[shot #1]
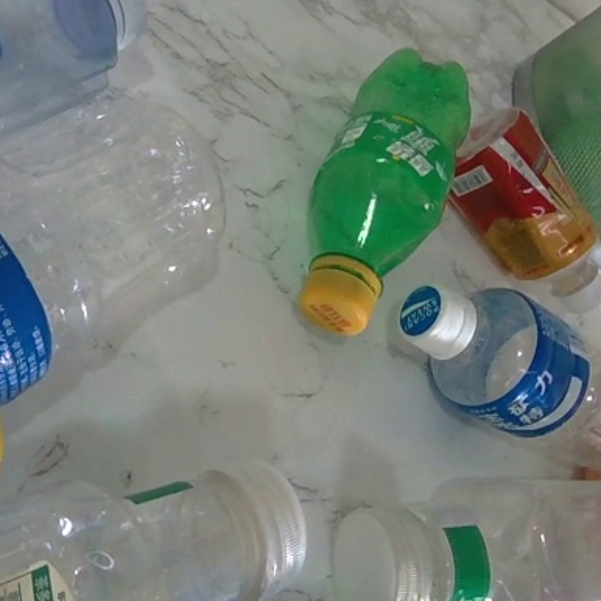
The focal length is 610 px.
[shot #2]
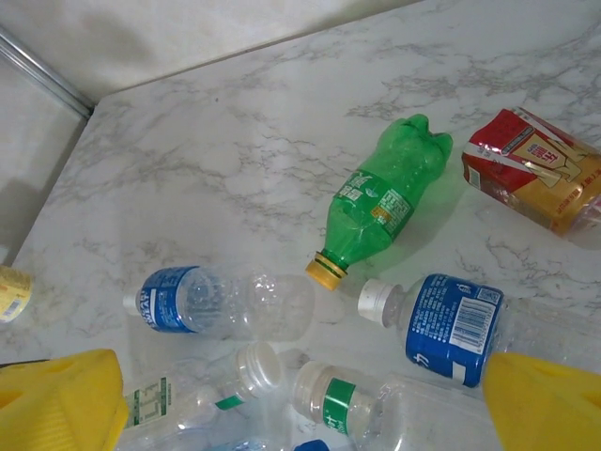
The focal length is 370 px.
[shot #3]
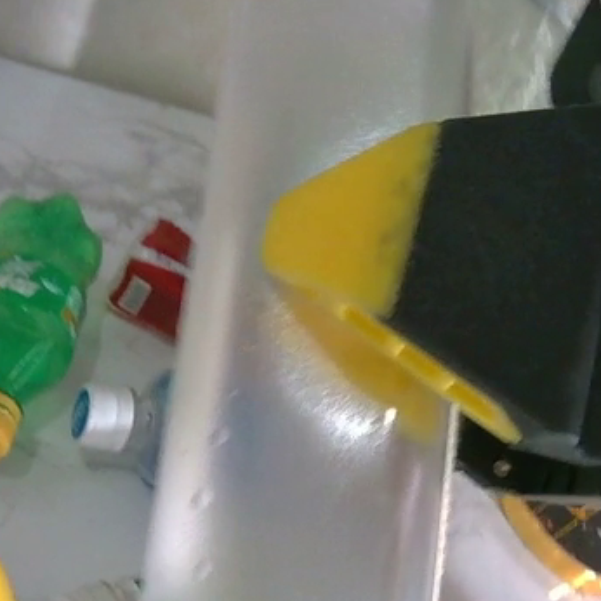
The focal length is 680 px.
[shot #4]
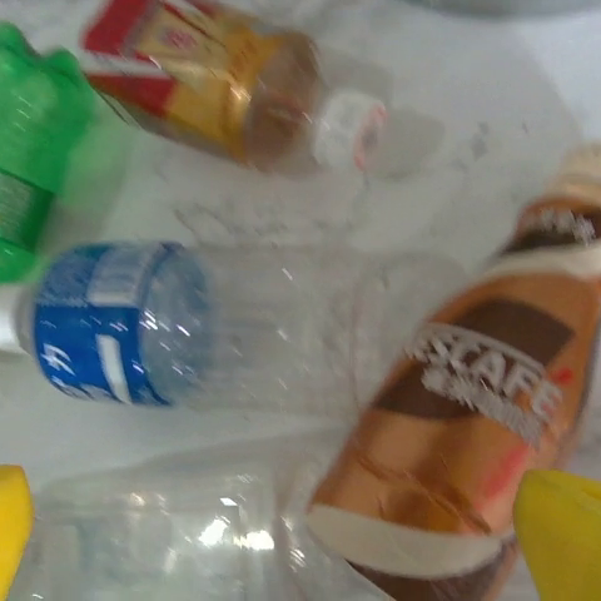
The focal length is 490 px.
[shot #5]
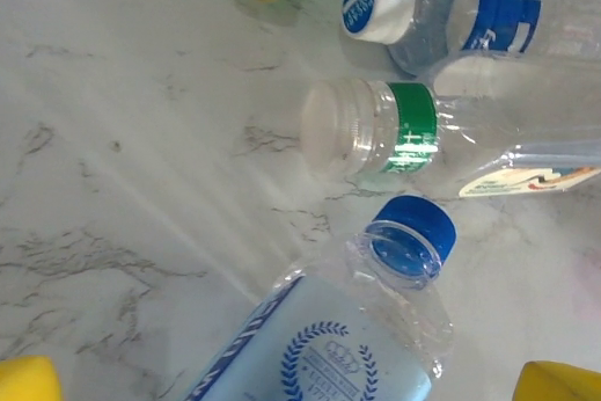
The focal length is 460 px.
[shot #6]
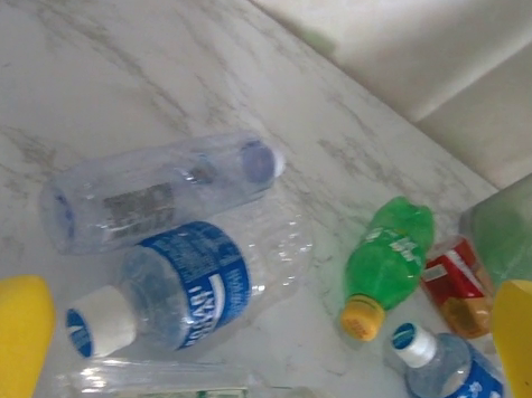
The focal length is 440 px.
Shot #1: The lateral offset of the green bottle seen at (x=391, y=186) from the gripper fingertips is 36 millimeters right.
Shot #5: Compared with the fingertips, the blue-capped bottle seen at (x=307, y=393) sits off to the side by 5 millimeters right.
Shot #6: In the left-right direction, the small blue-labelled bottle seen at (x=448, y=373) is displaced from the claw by 139 millimeters right.
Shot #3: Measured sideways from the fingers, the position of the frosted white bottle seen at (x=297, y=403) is 11 millimeters left.
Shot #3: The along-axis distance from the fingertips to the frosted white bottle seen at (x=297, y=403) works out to 46 millimeters.
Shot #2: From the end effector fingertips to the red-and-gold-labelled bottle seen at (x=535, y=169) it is 230 millimeters.
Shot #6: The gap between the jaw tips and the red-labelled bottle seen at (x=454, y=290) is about 400 millimeters.
